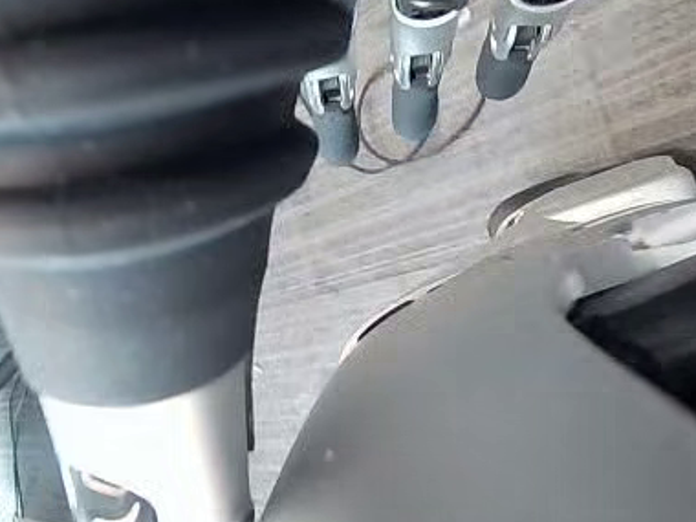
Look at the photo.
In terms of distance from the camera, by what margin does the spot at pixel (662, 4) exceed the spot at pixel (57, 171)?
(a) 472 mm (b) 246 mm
(a)

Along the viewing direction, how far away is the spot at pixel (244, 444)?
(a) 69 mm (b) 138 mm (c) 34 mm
(a)

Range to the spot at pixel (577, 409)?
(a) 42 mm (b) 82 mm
(b)

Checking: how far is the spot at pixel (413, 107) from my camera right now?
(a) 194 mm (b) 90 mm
(a)

